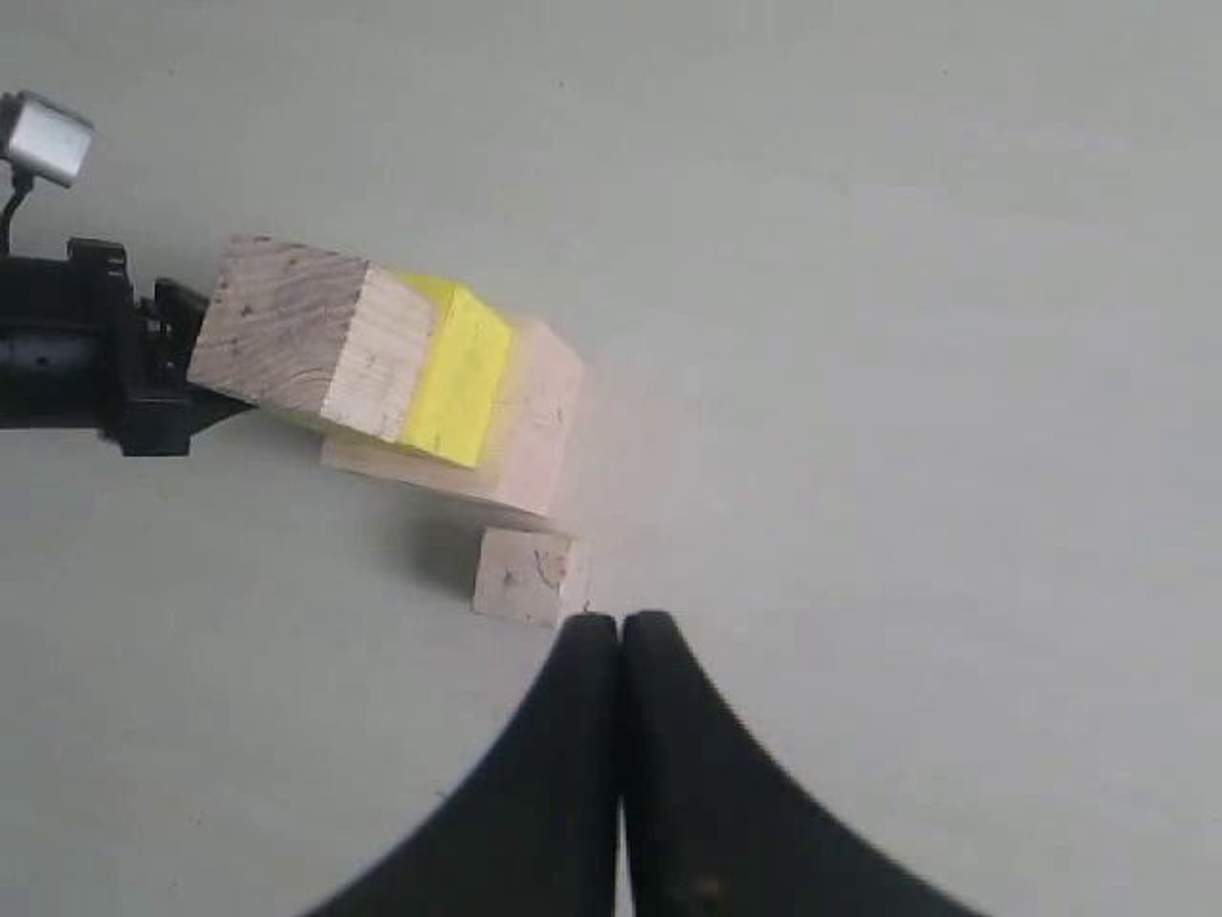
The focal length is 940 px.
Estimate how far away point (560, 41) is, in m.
0.501
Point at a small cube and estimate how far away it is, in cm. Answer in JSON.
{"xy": [531, 577], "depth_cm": 40.8}
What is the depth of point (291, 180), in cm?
52.7
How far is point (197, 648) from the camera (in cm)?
48.6
